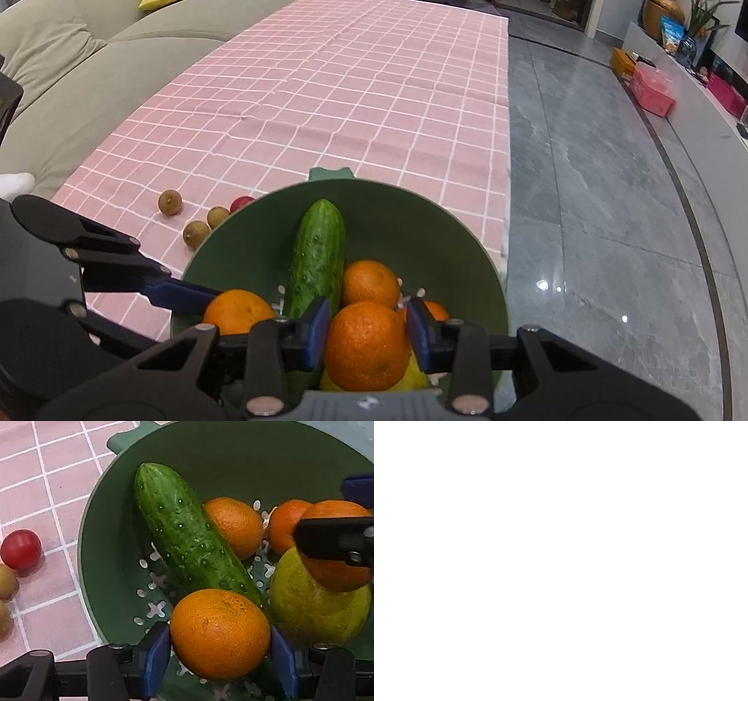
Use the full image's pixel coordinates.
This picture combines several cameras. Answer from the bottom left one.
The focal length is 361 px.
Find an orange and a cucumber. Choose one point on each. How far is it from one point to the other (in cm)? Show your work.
Orange: pixel (220, 634), depth ≈ 13.3 cm
Cucumber: pixel (188, 533), depth ≈ 19.4 cm
Gap across the image ≈ 4.4 cm
Depth gap = 19.4 - 13.3 = 6.1 cm
Total distance = √(gap across the image² + depth gap²) = √(4.4² + 6.1²) = 7.5 cm
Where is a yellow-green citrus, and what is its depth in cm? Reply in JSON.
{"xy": [315, 615], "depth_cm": 18.8}
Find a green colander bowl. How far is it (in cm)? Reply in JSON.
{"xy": [222, 441], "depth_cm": 23.0}
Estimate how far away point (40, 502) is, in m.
0.258
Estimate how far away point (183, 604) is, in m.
0.146
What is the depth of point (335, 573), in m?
0.155
